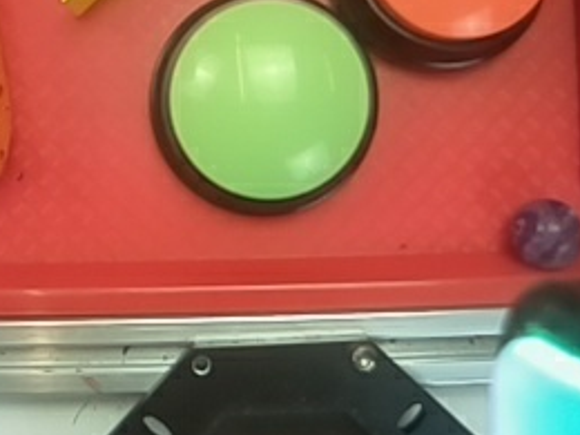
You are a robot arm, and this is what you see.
Q: Report the depth value at point (30, 213).
A: 0.280 metres
Q: At what distance from the camera does the red tray at (206, 244) appear?
A: 0.289 metres
Q: Camera-to-point (440, 277) range?
A: 0.291 metres
Q: Estimate depth: point (85, 411).
A: 0.285 metres
Q: What depth would a depth sensor at the camera report for point (215, 201)?
A: 0.282 metres
Q: How far into the scene is point (213, 126), counting from the camera?
A: 0.260 metres
